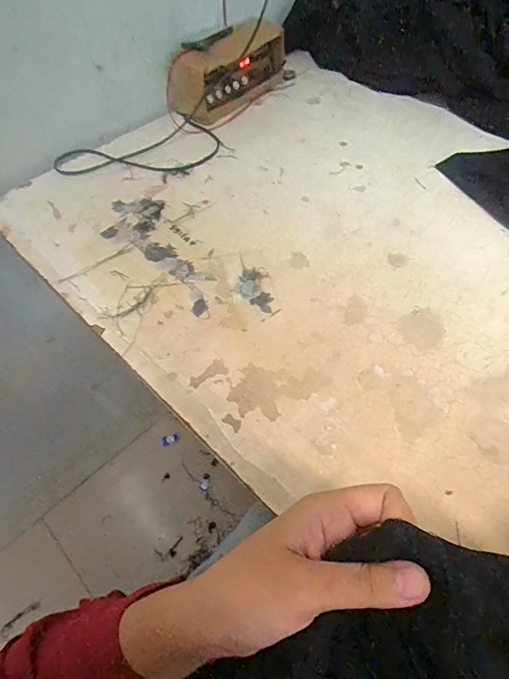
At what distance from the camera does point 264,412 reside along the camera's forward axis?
0.361 m

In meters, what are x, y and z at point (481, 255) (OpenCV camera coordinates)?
(0.245, -0.091, 0.449)

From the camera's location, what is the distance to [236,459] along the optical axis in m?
0.337

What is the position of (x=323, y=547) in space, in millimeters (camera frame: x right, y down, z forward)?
(33, 98, 197)

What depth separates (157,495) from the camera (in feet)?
3.765

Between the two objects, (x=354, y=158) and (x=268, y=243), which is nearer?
(x=268, y=243)

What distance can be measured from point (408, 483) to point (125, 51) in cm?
61.4

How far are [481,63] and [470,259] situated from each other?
0.341 m

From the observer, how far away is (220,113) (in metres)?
0.625

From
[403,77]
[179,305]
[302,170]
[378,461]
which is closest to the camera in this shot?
[378,461]

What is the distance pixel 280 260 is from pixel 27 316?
475mm

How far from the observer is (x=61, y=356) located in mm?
818

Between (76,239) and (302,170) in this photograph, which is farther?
(302,170)

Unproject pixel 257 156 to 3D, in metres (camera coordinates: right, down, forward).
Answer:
(0.004, -0.252, 0.576)

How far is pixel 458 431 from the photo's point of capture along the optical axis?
0.341 meters

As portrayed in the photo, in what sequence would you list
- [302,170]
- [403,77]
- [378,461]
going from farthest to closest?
[403,77] > [302,170] > [378,461]

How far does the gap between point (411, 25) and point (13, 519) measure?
1.259 meters

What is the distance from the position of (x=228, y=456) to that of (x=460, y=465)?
0.183 meters

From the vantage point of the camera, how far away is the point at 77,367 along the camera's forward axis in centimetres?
87.6

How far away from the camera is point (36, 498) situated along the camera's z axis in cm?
100.6

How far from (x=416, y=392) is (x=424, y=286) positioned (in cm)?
12.7

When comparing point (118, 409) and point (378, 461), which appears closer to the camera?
point (378, 461)

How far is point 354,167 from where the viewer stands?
0.552 m
